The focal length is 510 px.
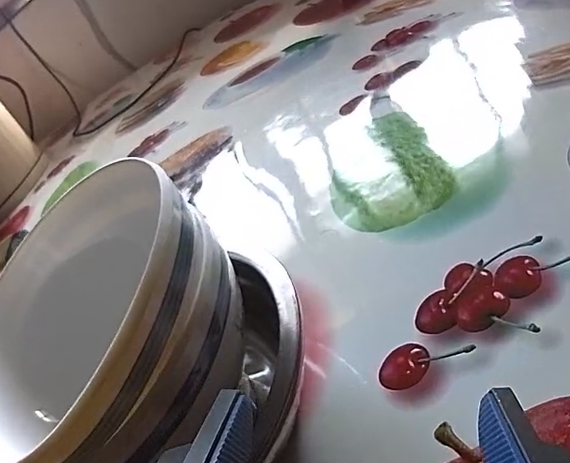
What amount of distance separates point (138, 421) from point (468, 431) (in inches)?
3.75

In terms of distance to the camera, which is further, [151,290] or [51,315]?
[51,315]

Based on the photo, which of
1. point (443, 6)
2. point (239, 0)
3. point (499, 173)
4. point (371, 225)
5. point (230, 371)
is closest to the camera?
point (230, 371)

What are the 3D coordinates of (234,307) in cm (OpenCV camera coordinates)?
(-1.5, 2.2, 15.0)

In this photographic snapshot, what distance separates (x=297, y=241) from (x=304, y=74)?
0.613ft

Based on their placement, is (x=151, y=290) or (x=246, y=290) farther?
(x=246, y=290)

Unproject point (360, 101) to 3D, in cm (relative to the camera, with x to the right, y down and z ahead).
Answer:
(4.5, -8.1, 30.7)

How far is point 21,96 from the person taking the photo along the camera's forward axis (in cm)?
74.9

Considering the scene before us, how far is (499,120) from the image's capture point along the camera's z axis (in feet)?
0.750

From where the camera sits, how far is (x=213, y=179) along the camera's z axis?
337 mm

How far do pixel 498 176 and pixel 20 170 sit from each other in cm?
59.0

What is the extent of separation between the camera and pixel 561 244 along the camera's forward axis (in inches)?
6.49

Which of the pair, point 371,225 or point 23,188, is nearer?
point 371,225

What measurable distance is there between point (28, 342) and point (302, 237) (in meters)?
0.134

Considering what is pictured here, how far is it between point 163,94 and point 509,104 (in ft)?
1.364

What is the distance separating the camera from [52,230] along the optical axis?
19.0cm

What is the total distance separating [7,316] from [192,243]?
0.099 metres

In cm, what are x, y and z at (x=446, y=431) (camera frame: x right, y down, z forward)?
(4.8, 6.1, 14.2)

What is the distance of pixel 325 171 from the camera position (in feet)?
0.897

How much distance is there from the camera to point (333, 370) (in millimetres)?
183

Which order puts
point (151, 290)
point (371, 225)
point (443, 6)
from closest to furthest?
point (151, 290) < point (371, 225) < point (443, 6)

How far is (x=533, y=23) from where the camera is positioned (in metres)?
0.273

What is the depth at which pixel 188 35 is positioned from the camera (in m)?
0.722
